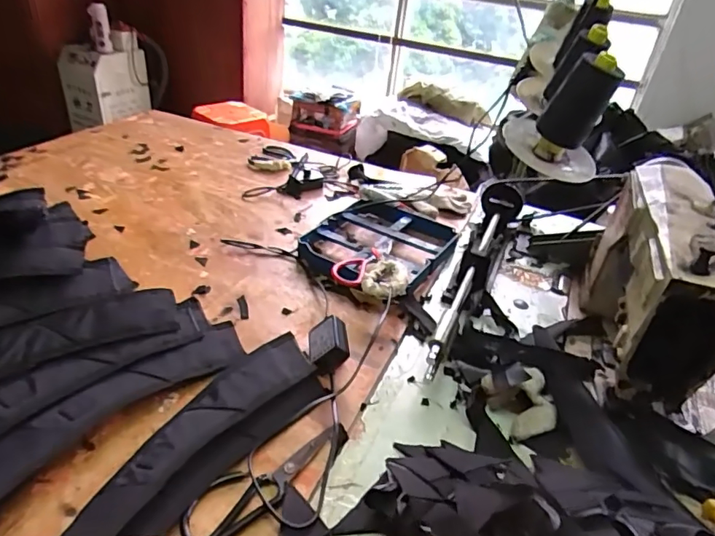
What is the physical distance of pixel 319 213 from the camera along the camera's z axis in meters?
1.03

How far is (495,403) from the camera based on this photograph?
2.045 feet

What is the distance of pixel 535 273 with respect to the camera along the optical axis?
91.2 cm

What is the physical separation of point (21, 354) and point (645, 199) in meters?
0.81

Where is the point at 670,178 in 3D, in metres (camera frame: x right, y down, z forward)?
(0.460, -0.133, 0.751)

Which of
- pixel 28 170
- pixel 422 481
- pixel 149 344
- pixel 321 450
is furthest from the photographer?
pixel 28 170

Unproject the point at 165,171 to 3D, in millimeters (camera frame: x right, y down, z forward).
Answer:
(-424, -213, 1098)

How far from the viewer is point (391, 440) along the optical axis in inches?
22.66

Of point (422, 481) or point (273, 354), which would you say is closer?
point (422, 481)

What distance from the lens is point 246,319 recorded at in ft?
2.37

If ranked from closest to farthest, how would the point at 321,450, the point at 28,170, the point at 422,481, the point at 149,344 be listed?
the point at 422,481 → the point at 321,450 → the point at 149,344 → the point at 28,170

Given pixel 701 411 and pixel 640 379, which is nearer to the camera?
pixel 640 379

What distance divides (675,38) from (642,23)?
15.4 centimetres

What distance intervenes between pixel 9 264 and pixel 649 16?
7.814ft

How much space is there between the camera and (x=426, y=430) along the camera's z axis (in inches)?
23.31

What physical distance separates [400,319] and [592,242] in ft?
1.28

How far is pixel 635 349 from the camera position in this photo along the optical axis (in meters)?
0.54

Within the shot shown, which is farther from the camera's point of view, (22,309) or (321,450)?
(22,309)

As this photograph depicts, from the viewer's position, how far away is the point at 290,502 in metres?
0.49

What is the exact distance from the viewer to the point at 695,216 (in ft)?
2.05

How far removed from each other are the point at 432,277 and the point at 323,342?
0.29 meters

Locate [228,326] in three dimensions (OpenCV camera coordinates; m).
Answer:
(-0.180, 0.082, 0.695)

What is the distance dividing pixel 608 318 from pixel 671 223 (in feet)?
0.77
